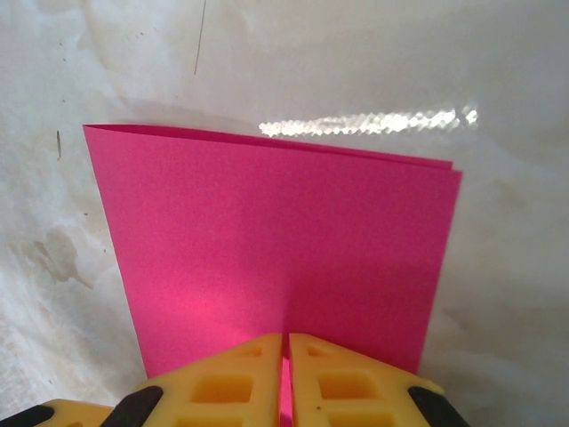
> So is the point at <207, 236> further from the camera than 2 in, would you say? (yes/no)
Yes.
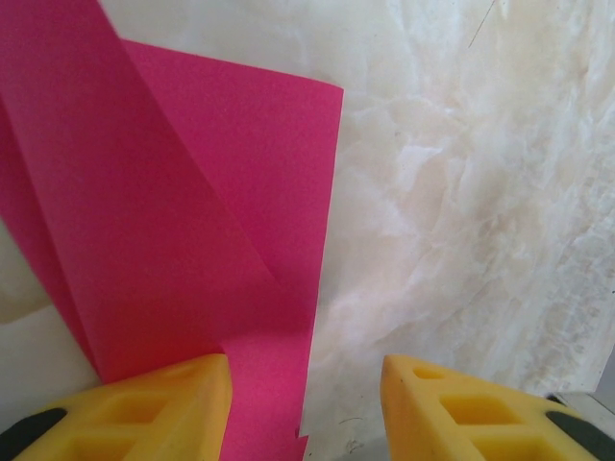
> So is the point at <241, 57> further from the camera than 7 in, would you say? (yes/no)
No.
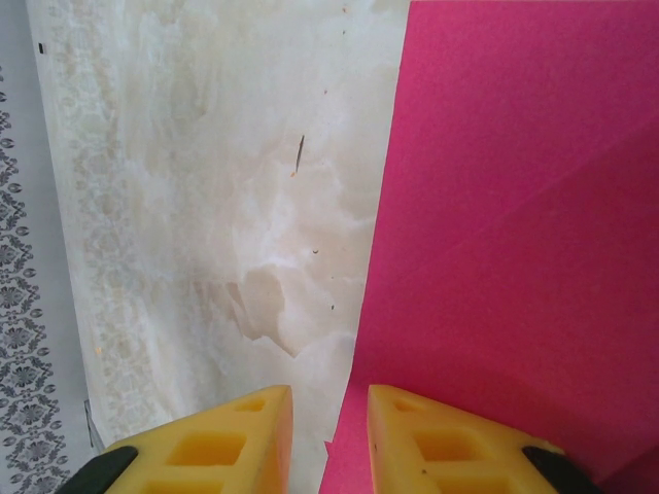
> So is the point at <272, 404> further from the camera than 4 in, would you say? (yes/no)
No.
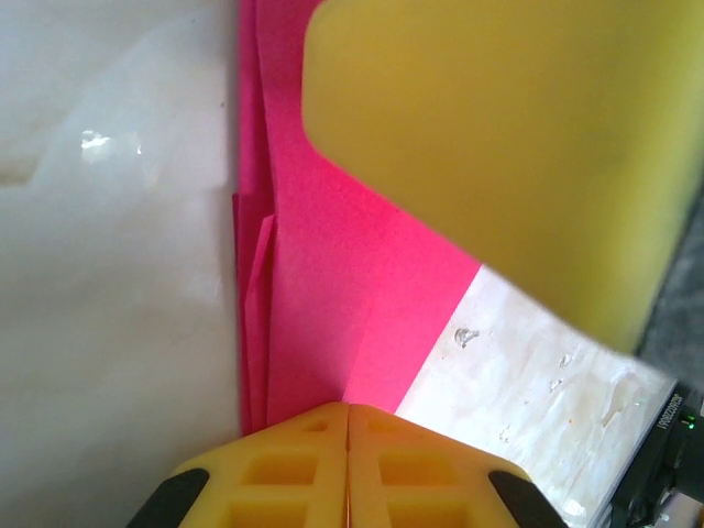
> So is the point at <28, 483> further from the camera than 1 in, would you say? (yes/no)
Yes.
